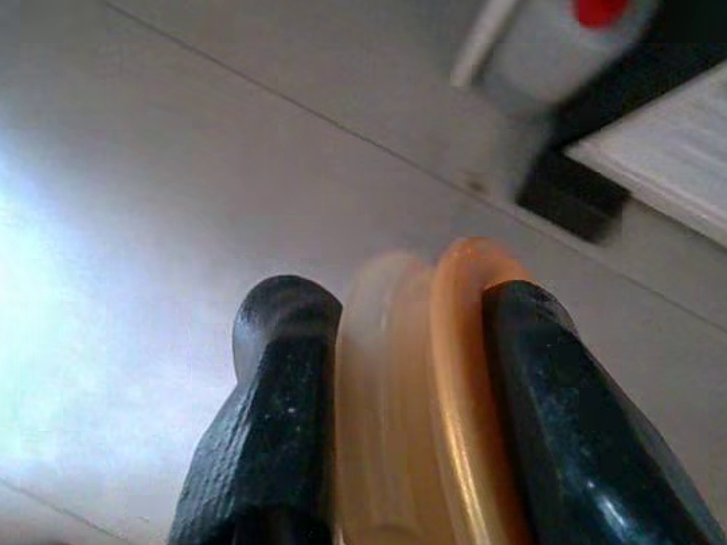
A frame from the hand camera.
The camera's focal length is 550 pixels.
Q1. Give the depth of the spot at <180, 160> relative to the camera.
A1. 66.9 cm.

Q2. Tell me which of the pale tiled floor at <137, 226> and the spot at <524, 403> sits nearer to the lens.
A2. The spot at <524, 403>.

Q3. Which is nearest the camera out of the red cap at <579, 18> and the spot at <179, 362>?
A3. The red cap at <579, 18>.

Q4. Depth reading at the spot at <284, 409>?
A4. 6.0 cm.

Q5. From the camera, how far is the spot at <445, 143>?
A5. 66.2 cm.

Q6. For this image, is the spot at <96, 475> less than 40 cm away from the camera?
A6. No.

